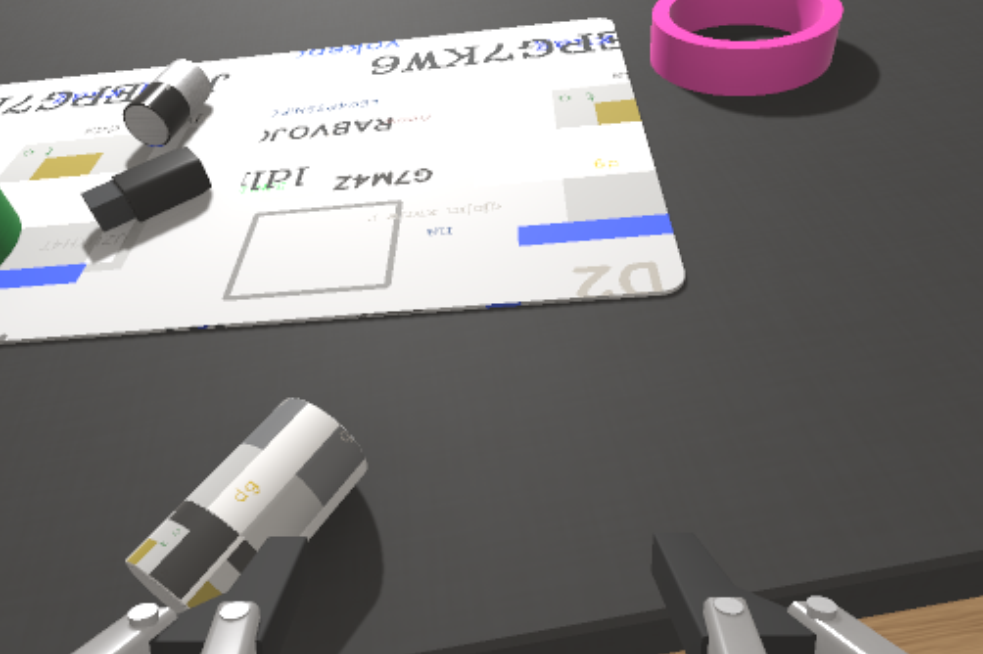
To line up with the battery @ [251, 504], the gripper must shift left.
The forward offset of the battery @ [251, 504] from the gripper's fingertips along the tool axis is 4.0 cm.
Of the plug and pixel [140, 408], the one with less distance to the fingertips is pixel [140, 408].
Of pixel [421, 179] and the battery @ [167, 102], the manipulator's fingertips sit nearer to pixel [421, 179].
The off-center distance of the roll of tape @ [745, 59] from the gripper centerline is 12.9 cm right.
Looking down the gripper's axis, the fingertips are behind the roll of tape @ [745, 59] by 24.2 cm.
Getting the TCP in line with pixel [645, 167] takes 7.5 cm right and 7.4 cm up.
